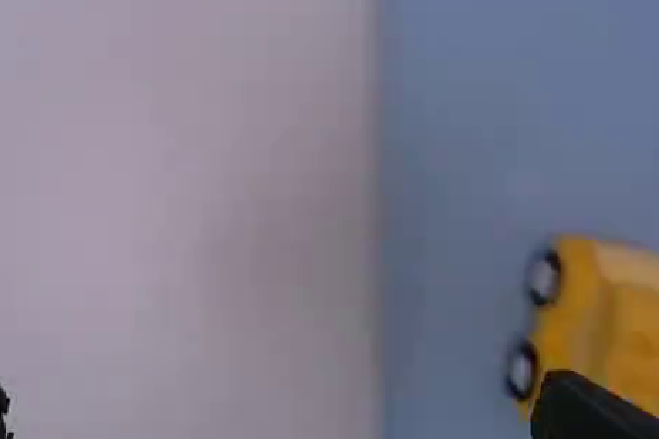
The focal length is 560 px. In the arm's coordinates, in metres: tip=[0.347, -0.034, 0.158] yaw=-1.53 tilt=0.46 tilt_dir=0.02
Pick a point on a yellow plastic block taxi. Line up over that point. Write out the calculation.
Yellow plastic block taxi: pixel (615, 324)
Going straight down, the gripper lands at: (269, 269)
Gap right in the image ≈ 0.157 m
Gap up in the image ≈ -0.021 m
Image right, in the arm's axes = (cos(yaw), sin(yaw)) = (cos(-1.53), sin(-1.53)) = (0.041, -0.999)
Image up, in the arm's axes = (-sin(yaw), cos(yaw)) = (0.999, 0.041)
Move = gap right × image right + gap up × image up = 0.157 × (0.041, -0.999) + (-0.021) × (0.999, 0.041) = (-0.015, -0.158) m
New position = tip + move = (0.347, -0.034) + (-0.015, -0.158) = (0.332, -0.192) m
Length of the move = √((-0.015)² + (-0.158)²) = 0.159 m
Already lined up (within 0.02 m)? 0.159 ≥ 0.02, so no
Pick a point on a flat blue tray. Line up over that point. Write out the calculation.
Flat blue tray: pixel (523, 67)
Going straight down, the gripper lands at: (269, 269)
Gap right in the image ≈ 0.138 m
Gap up in the image ≈ 0.107 m
Image right, in the arm's axes = (cos(yaw), sin(yaw)) = (cos(-1.53), sin(-1.53)) = (0.041, -0.999)
Image up, in the arm's axes = (-sin(yaw), cos(yaw)) = (0.999, 0.041)
Move = gap right × image right + gap up × image up = 0.138 × (0.041, -0.999) + 0.107 × (0.999, 0.041) = (0.113, -0.133) m
New position = tip + move = (0.347, -0.034) + (0.113, -0.133) = (0.460, -0.167) m
Length of the move = √(0.113² + (-0.133)²) = 0.175 m
Already lined up (within 0.02 m)? 0.175 ≥ 0.02, so no
